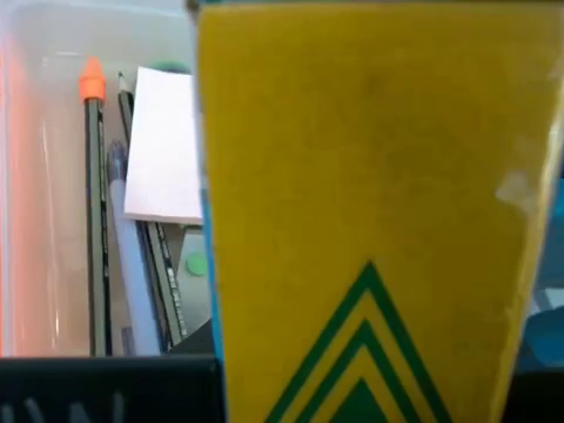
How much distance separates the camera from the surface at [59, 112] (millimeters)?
Roughly 177 mm

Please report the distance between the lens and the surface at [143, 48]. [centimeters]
Roughly 19.3 cm

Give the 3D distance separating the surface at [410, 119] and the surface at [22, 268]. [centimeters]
Roughly 15.5 cm

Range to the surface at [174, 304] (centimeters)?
Roughly 15.2 cm

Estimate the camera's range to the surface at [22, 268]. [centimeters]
Roughly 14.5 cm

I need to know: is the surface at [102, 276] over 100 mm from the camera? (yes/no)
Yes

